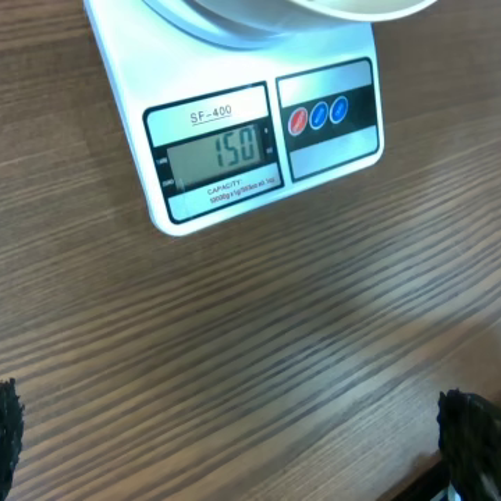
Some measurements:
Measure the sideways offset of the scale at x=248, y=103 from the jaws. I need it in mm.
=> right: 3 millimetres
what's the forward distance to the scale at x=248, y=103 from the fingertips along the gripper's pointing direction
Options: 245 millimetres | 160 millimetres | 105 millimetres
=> 160 millimetres
